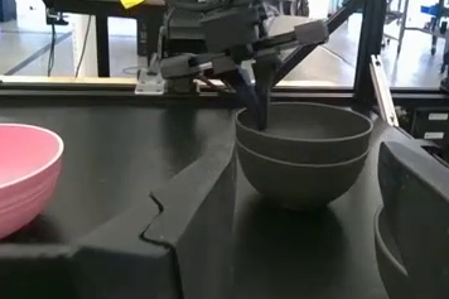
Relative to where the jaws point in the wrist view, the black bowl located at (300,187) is 16.8 centimetres down.
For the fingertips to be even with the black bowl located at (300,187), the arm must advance 24.9 centimetres.
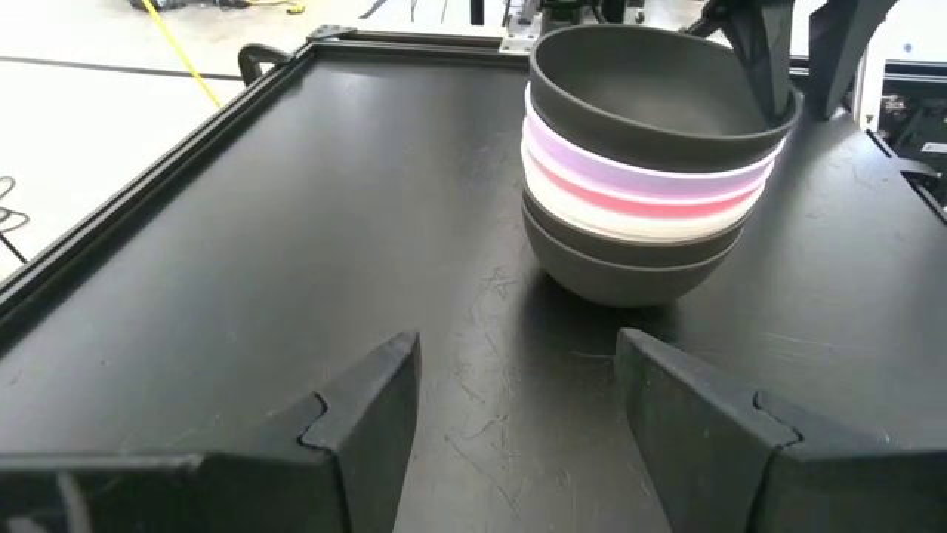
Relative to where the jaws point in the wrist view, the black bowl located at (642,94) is 5.8 centimetres up.
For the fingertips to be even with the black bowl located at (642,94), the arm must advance 26.6 centimetres.
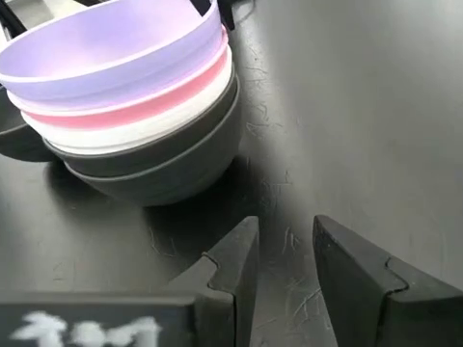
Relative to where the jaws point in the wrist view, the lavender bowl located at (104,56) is 5.7 centimetres up.
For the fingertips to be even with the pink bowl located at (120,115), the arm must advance 7.4 centimetres.
